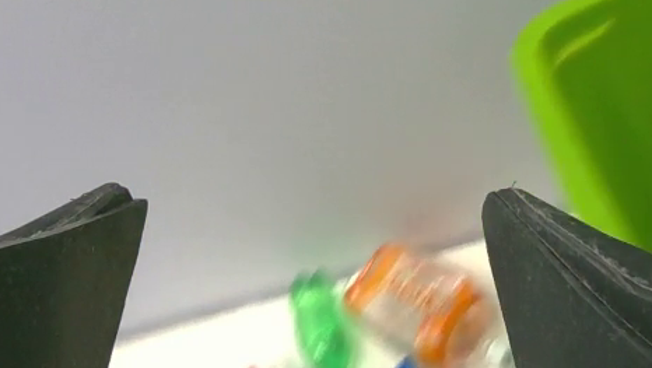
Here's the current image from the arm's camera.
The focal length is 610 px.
Input: Looking at this photo, what's the depth of the surface at (470, 37) (millimeters)? No need to be exact.
Output: 567 mm.
Input: Estimate the true distance between the surface at (470, 37) and the surface at (519, 76). [millimeters] No need to be exact.
Output: 227 mm.
Input: Is the surface at (426, 13) out past 1000 mm from the camera? True or false?
Output: False.
Input: Tell me if the surface at (206, 286) is farther away than the surface at (519, 76). True or false?
Output: True.
